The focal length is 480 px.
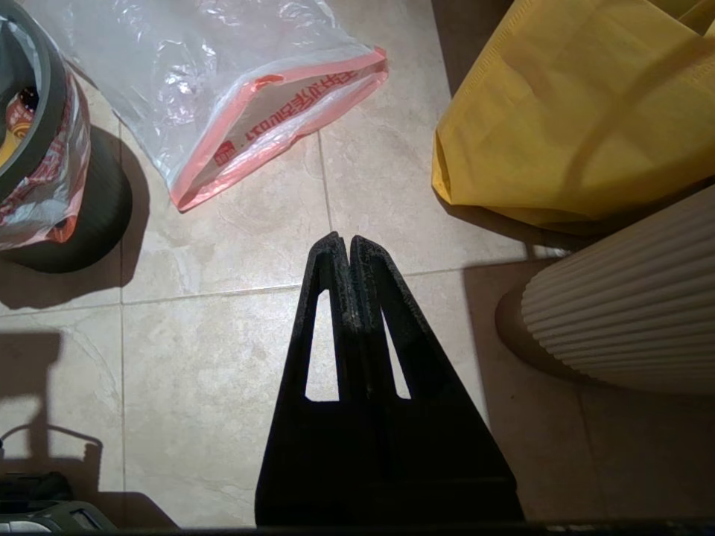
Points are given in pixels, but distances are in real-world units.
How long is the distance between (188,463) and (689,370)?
550mm

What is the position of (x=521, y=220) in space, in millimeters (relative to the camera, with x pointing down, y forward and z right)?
(-66, 689, 224)

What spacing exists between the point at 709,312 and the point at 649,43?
0.700 feet

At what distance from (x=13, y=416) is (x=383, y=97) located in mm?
696

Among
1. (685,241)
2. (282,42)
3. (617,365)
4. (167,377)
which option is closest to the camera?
(685,241)

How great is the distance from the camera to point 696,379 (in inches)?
16.96

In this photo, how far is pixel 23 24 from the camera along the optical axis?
0.444 m

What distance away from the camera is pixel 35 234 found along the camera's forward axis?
46.1 centimetres

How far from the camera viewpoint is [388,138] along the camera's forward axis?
73.6 cm

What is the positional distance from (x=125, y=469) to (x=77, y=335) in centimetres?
19.1

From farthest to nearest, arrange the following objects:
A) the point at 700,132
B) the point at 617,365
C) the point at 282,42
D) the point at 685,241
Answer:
the point at 282,42 > the point at 617,365 > the point at 700,132 > the point at 685,241

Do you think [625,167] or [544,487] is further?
[544,487]

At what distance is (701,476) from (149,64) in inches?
36.44

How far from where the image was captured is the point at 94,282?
643mm

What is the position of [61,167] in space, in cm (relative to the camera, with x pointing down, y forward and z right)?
(-9.8, 44.0, -29.0)

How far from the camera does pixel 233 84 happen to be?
609 mm

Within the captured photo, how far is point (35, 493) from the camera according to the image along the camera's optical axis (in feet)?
1.572

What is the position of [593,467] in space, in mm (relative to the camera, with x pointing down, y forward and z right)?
(264, 660, 308)

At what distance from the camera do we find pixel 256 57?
2.219 feet

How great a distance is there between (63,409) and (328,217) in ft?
1.461

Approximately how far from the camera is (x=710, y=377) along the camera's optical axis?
0.411 meters

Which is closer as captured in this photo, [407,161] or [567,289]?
[567,289]

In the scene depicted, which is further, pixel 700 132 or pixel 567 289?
pixel 567 289
